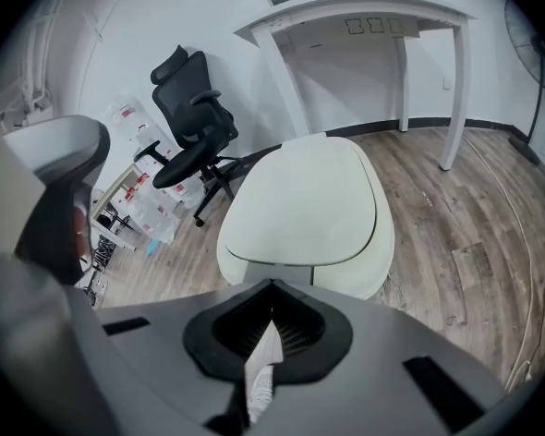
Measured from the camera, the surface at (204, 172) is seventy-eight centimetres away.
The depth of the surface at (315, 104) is seventy-seven centimetres.
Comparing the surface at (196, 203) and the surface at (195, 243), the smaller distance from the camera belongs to the surface at (195, 243).
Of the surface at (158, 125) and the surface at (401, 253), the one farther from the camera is the surface at (158, 125).
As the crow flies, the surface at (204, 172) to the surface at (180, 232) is sixty centimetres.
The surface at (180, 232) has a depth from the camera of one hundred five centimetres.
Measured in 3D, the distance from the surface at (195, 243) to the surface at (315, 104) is one hundred twenty-six centimetres.
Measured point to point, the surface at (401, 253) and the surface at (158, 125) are one hundred ninety-five centimetres apart.
